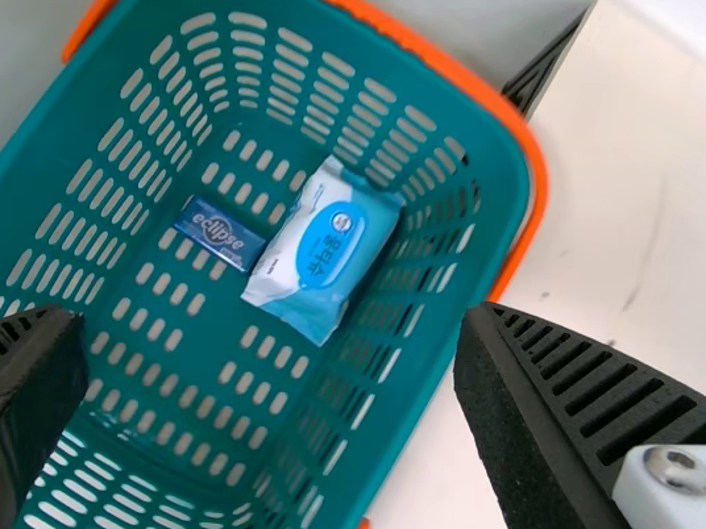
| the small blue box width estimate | 3 centimeters. |
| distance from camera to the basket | 45 centimeters. |
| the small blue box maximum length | 8 centimeters. |
